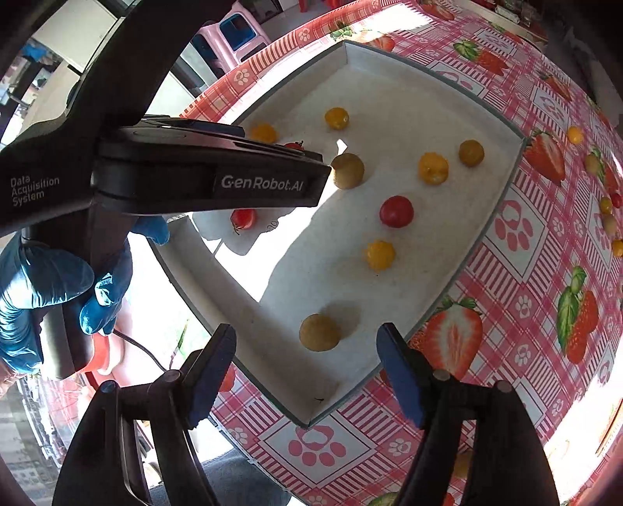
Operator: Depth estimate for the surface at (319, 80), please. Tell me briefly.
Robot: The depth is 199 mm.
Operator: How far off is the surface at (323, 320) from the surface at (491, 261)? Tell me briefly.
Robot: Somewhere around 137 mm.
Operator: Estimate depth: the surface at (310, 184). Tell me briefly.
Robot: It's roughly 97 mm from the lens.
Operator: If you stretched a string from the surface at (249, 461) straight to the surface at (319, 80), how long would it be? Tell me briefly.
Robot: Straight line: 382 mm.
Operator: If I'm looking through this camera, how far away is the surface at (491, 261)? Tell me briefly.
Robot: 144 mm from the camera.
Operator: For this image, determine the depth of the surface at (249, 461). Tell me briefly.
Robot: It's about 159 mm away.
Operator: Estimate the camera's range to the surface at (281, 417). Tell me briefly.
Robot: 165 mm.
